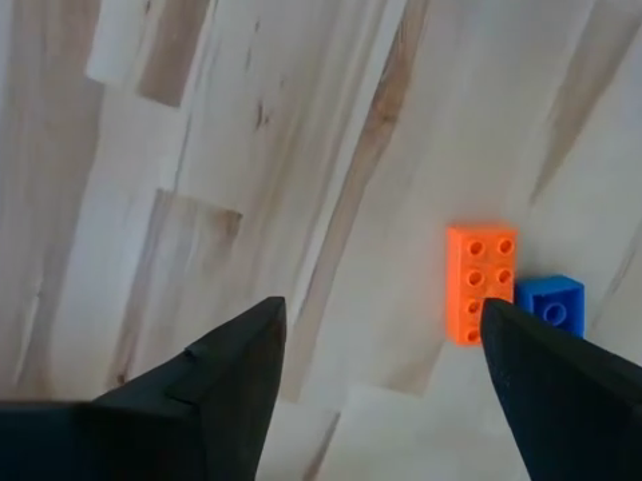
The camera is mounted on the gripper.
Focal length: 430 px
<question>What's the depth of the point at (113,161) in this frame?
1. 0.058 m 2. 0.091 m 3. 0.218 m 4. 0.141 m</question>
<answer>3.</answer>
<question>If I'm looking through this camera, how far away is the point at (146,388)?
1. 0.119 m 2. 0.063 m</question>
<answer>2.</answer>
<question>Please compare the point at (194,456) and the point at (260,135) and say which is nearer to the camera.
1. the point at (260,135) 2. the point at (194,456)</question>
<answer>2.</answer>
